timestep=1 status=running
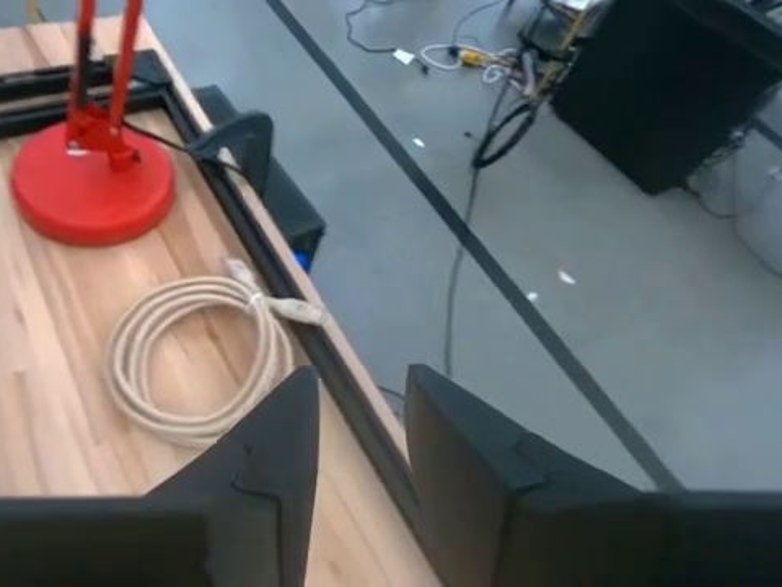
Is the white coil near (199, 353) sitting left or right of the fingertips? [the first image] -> left
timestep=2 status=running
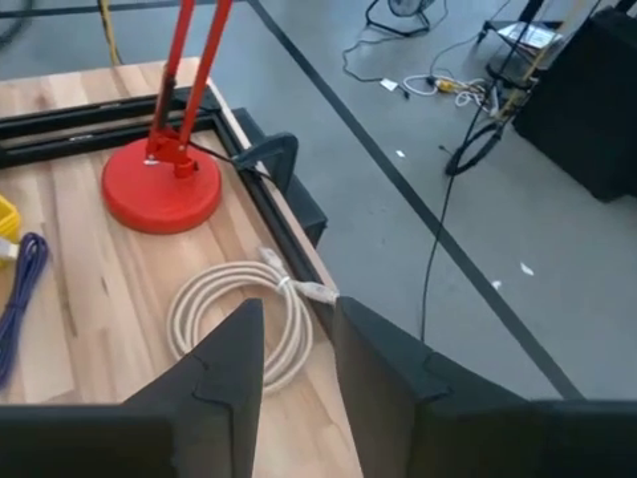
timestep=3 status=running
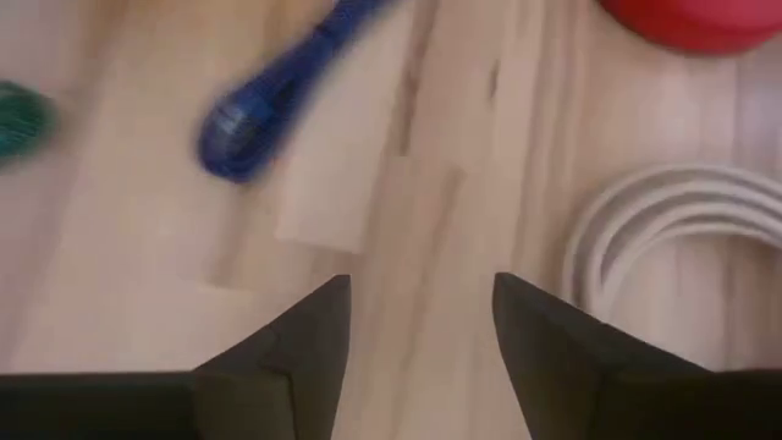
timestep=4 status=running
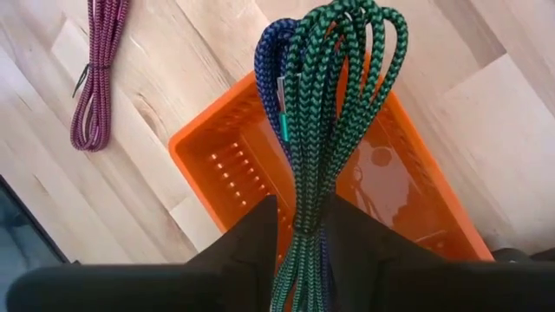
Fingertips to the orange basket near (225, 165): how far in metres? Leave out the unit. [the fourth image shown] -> 0.084
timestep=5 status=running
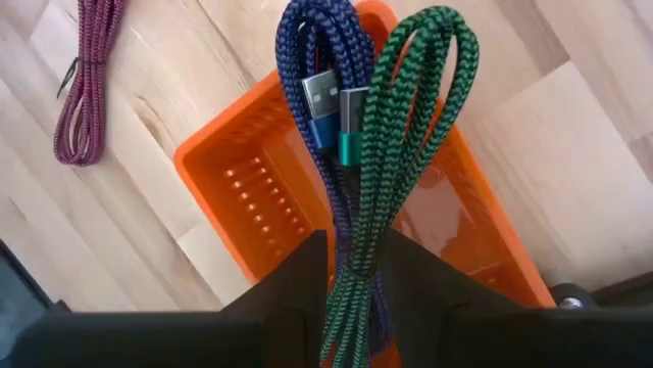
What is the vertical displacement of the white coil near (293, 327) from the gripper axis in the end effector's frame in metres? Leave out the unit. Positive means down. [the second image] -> 0.182
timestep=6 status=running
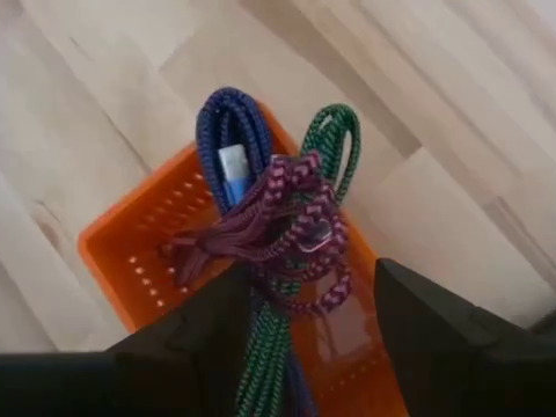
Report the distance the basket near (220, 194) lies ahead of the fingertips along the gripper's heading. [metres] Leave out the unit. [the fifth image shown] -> 0.053
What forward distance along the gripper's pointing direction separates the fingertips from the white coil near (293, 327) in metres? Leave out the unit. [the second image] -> 0.287
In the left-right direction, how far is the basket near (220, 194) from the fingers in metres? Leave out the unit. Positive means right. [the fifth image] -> -0.060
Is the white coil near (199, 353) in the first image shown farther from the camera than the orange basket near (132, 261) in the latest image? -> yes
